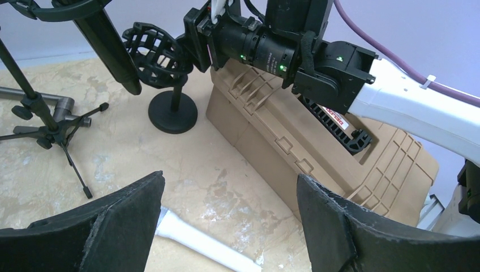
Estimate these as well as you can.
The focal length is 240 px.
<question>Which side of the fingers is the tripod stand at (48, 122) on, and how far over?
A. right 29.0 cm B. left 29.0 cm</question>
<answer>B</answer>
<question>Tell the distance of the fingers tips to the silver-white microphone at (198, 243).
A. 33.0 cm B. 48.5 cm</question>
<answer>A</answer>
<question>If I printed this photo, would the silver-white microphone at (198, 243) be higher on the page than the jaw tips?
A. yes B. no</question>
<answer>B</answer>
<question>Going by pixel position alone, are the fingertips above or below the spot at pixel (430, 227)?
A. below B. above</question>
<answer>B</answer>
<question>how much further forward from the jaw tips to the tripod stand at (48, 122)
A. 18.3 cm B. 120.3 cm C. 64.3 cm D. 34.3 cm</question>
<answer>A</answer>
